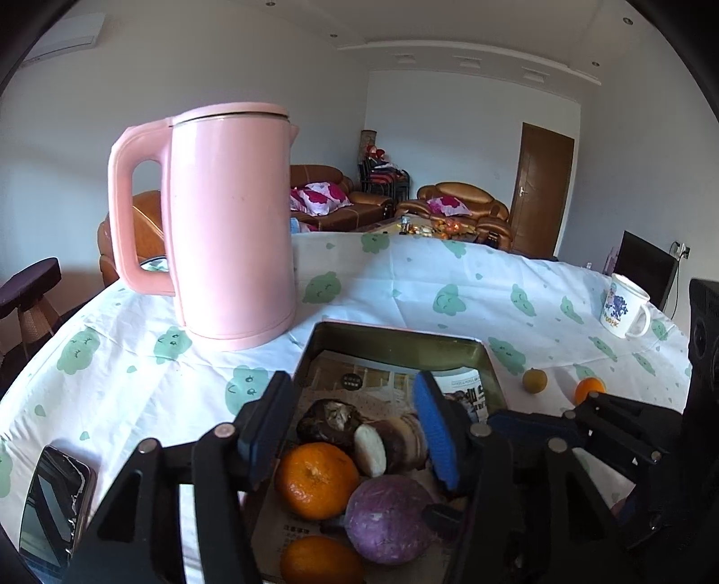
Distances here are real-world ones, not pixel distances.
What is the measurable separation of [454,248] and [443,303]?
0.357 ft

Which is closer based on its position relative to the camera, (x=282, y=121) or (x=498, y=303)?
(x=282, y=121)

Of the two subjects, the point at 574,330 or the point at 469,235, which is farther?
the point at 469,235

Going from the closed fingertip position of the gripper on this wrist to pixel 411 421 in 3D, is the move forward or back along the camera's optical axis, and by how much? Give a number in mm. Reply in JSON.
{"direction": "forward", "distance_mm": 24}

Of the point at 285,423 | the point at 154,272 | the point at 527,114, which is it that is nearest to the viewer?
the point at 285,423

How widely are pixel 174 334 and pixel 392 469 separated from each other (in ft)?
0.85

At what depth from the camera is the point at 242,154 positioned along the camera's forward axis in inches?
7.19

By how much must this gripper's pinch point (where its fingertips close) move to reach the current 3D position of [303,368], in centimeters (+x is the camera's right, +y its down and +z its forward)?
(-3.6, 1.1, 7.1)

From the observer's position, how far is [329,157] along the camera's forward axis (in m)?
3.54

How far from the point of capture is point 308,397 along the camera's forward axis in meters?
0.21

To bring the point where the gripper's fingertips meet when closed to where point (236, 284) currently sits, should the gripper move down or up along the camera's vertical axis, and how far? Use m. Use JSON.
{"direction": "up", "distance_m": 0.056}

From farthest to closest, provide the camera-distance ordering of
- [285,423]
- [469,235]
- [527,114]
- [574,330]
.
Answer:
[527,114], [469,235], [574,330], [285,423]

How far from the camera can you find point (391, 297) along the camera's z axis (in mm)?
368

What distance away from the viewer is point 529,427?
0.11 m

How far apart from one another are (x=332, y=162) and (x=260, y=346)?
402.4 centimetres

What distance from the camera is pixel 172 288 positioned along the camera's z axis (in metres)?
0.23

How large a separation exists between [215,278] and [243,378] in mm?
91

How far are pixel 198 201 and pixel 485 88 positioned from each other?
4762mm

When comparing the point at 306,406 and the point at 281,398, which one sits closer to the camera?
the point at 281,398

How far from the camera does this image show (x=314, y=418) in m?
0.16

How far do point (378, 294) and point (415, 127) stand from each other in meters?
4.49

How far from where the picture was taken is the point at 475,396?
0.653 ft

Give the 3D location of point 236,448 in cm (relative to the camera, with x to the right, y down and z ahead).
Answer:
(-3.6, 4.4, 7.2)

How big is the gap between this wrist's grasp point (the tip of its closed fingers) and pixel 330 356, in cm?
11.7

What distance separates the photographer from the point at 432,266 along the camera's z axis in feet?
1.31

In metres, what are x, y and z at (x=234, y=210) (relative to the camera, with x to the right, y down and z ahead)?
(-0.096, -0.080, 0.201)

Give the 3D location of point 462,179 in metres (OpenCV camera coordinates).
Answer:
(1.715, -1.998, 3.699)
